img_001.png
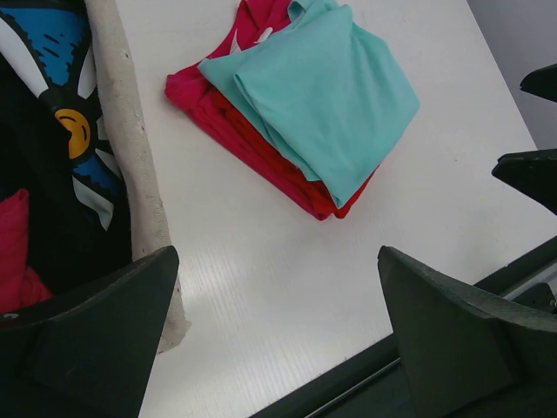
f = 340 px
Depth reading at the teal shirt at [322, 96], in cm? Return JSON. {"value_cm": 38.1}
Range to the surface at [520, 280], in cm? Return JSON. {"value_cm": 53.6}
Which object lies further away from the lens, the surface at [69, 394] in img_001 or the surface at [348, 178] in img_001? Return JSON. {"value": "surface at [348, 178] in img_001"}
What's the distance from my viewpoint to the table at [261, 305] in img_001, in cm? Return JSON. {"value_cm": 37.4}
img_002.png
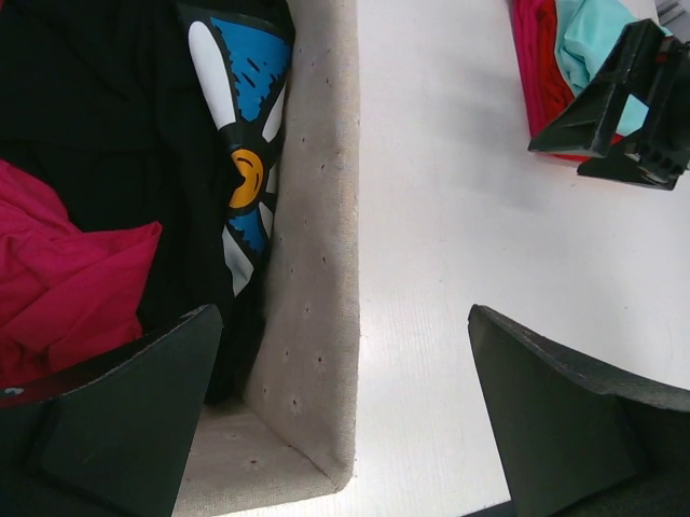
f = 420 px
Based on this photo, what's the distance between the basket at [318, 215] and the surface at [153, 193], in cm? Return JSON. {"value_cm": 13.4}
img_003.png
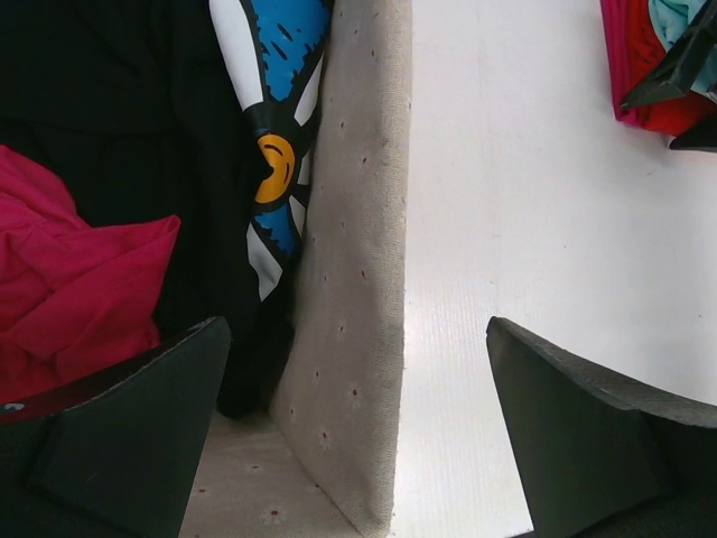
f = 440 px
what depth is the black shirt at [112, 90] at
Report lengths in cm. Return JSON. {"value_cm": 22.8}
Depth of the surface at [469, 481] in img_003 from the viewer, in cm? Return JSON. {"value_cm": 37.1}
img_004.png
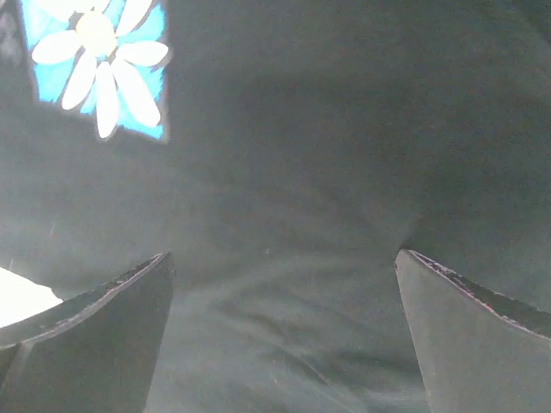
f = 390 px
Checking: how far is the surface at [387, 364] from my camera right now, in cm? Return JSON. {"value_cm": 15.8}
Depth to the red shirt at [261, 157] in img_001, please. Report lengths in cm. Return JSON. {"value_cm": 39.9}
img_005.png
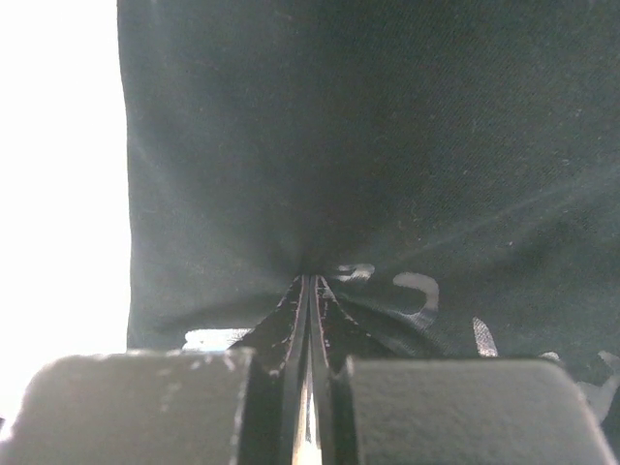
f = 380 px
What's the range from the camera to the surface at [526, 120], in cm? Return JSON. {"value_cm": 11.3}
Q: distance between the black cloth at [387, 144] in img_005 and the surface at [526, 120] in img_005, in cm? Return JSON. {"value_cm": 4.1}
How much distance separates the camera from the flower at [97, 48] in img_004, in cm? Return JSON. {"value_cm": 15.9}
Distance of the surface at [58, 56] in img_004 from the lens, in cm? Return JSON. {"value_cm": 16.8}
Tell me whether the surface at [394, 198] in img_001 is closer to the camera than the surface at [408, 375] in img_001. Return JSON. {"value": false}
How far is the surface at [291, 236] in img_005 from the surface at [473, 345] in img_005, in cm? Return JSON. {"value_cm": 8.7}
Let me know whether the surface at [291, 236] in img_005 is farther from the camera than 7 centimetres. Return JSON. {"value": true}
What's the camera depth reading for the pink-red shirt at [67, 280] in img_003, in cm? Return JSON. {"value_cm": 22.3}
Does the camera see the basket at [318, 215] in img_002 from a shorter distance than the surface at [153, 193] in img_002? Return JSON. {"value": true}
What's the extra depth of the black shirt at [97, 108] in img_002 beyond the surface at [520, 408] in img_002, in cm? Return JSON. {"value_cm": 14.7}
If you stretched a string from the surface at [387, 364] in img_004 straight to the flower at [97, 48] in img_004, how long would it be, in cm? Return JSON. {"value_cm": 17.3}
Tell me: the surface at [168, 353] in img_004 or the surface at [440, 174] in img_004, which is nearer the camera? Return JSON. {"value": "surface at [440, 174] in img_004"}
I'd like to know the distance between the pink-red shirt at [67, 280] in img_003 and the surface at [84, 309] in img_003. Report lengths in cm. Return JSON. {"value_cm": 1.7}
